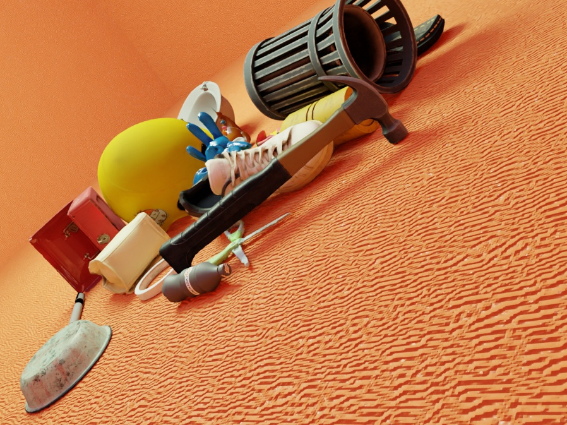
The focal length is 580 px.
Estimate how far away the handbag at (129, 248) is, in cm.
96.7
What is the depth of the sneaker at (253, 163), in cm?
79.3
